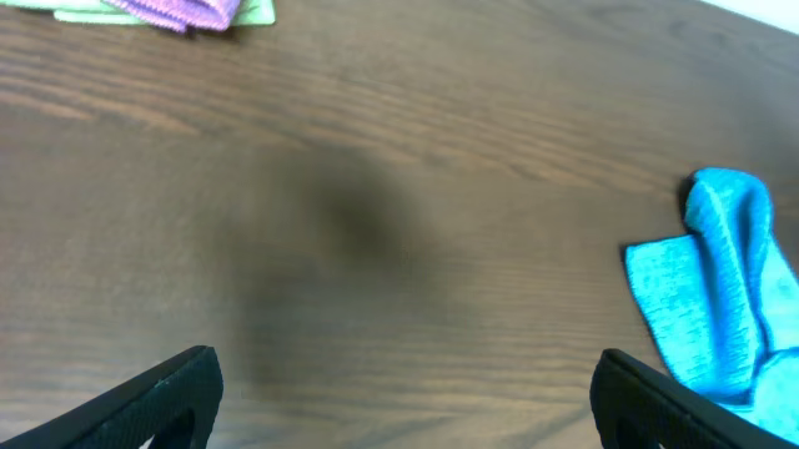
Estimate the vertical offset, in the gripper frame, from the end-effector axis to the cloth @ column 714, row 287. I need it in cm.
down: 13.2 centimeters
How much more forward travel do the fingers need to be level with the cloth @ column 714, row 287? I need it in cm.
22.3 centimeters
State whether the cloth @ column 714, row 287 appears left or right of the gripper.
right
